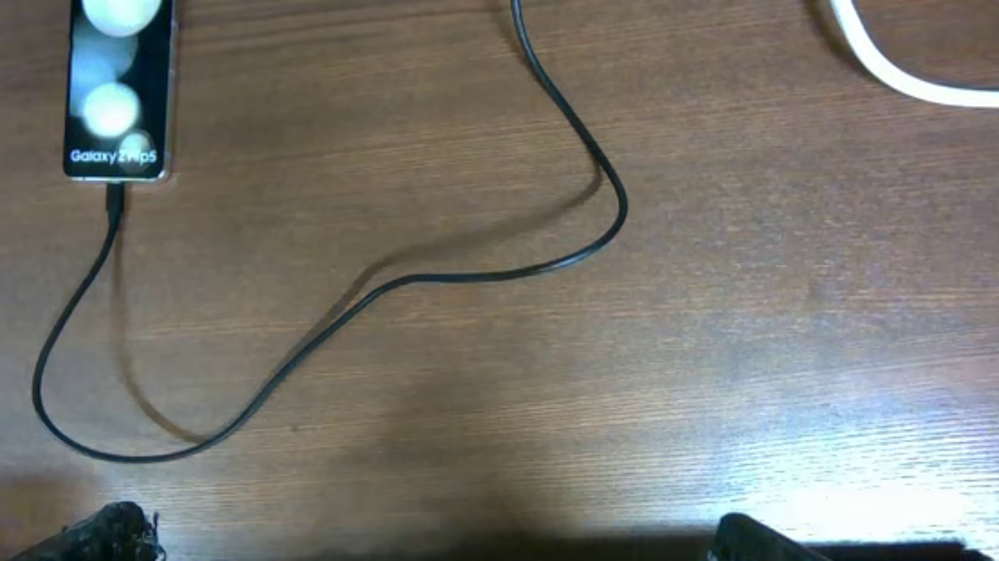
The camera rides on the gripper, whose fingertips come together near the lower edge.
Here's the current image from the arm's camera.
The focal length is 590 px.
1. In a straight line, how far is the phone at pixel (121, 73) from the fingertips? (Unit: inches) Tell me briefly.
Roughly 15.2 inches.
